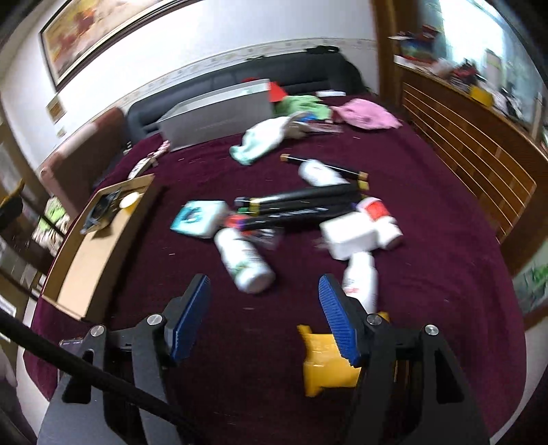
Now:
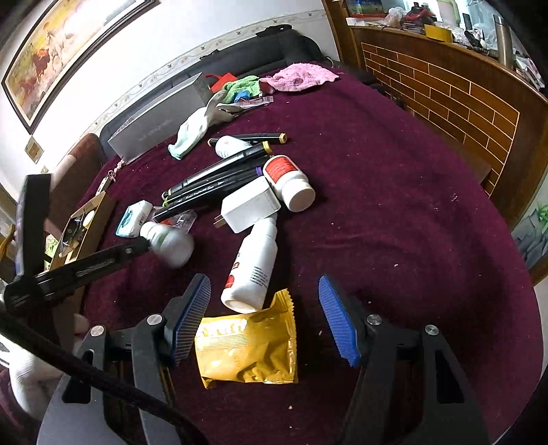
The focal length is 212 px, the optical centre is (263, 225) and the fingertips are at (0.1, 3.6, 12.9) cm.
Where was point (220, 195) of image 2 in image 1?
[318, 220]
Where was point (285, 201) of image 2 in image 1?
[381, 240]
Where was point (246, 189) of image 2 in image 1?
[351, 222]
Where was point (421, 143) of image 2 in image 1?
[466, 209]
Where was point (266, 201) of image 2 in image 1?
[368, 237]
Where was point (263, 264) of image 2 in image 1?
[375, 291]
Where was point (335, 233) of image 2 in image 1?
[411, 273]
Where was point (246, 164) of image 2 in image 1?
[343, 197]
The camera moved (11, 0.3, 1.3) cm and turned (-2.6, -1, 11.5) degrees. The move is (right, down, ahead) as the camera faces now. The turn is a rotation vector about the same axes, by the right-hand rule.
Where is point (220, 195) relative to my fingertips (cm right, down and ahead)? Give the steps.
In image 1: (318, 220)
Lens distortion: small
With the camera's turn undone = (318, 220) rotated by (2.6, 1, -11.5) degrees = (319, 199)
Disparity in x = 319 - 220 = 99 px
Pixels from centre = 319 - 263 = 56 px
Depth = (focal length · move right - pixels from centre · move ahead) / disparity = (212 · 11 - 56 · 1.3) / 99 = (2332 - 72.8) / 99 = 2259.2 / 99 = 22.8 cm
Right of the camera = (x - centre x) · depth / focal length = (220 - 263) · 22.8 / 212 = -4.6 cm
Down from the camera = (y - centre y) · depth / focal length = (195 - 225) · 22.8 / 212 = -3.2 cm
From the fingertips = (right, down, depth) - fingertips = (-4.6, -3.2, 22.8) - (0.1, 3.6, 12.9) = (-4.7, -6.8, 9.9) cm
Between the fingers? no
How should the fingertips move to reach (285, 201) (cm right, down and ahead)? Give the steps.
In image 1: (381, 240)
Lens distortion: too large to triangulate
Depth ≈ 18.3 cm
Right of the camera = (x - centre x) · depth / focal length = (285 - 263) · 18.3 / 212 = 1.9 cm
Down from the camera = (y - centre y) · depth / focal length = (201 - 225) · 18.3 / 212 = -2.1 cm
From the fingertips = (right, down, depth) - fingertips = (1.9, -2.1, 18.3) - (0.1, 3.6, 12.9) = (1.8, -5.7, 5.4) cm
Between the fingers? no
